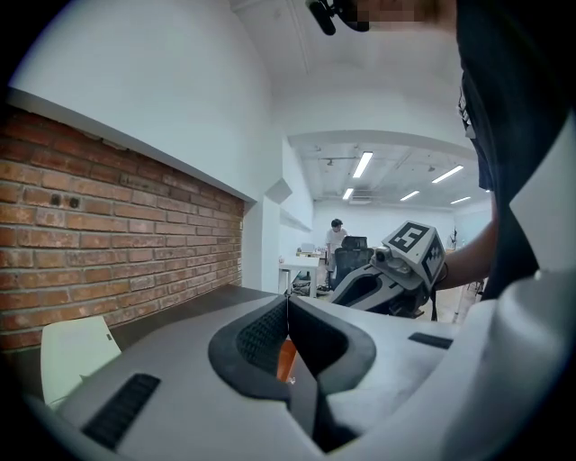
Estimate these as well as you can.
Which of the two, the point at 270,290 or the point at 230,146, is further from the camera?
The point at 270,290
The point at 270,290 and the point at 324,282: distance? A rough figure will do. Spell it out.
Two hundred forty centimetres
How far is the point at 225,115 from me, looking through this camera? A rough figure will do. Spell it out.
Sixty-six centimetres
Please tell me the depth of the point at 372,173 as seen from the camera. A rough figure will do. Spell it out.
Three hundred eighty-six centimetres
What's the depth of the point at 250,133 in this frame? A rough figure will do. Spell it out.
Ninety-seven centimetres
